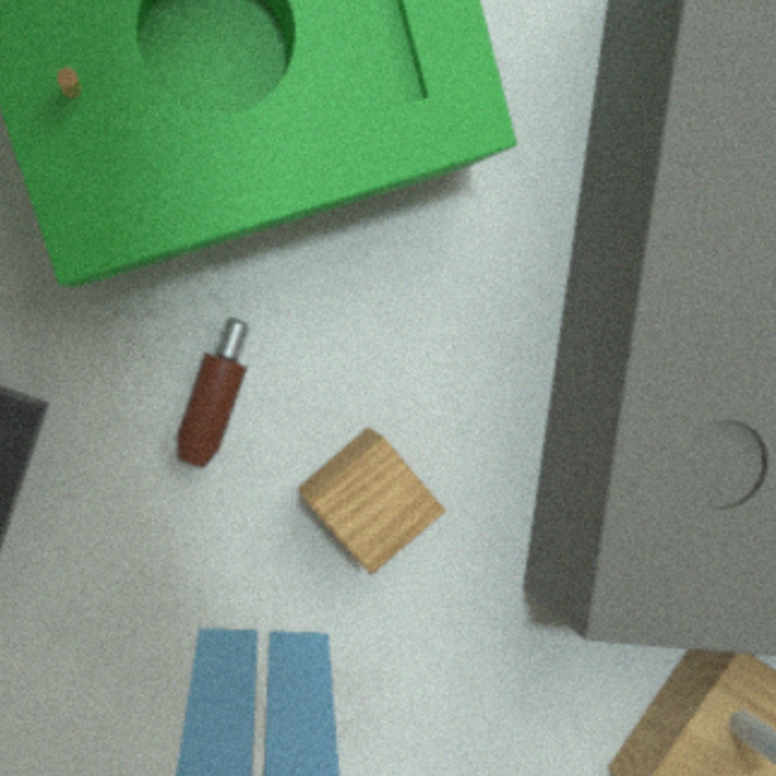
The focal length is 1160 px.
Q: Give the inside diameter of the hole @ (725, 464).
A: 27 mm
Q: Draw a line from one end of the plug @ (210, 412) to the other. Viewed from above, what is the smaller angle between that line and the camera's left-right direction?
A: 70°
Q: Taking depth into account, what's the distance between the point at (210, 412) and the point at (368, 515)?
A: 63 mm
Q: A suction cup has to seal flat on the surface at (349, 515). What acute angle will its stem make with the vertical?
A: 0°
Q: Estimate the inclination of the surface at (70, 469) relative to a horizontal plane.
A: 0°
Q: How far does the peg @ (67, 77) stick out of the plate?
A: 17 mm
